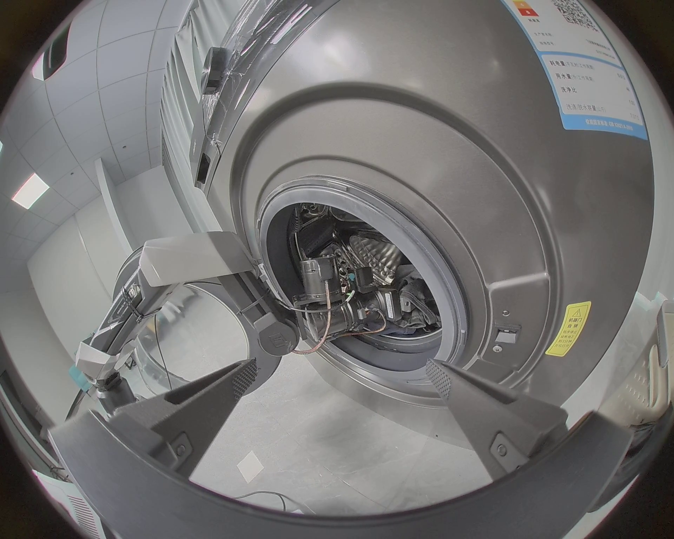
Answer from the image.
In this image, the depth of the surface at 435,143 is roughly 8 cm.
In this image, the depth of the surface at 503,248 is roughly 9 cm.
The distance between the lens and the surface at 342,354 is 34 cm.
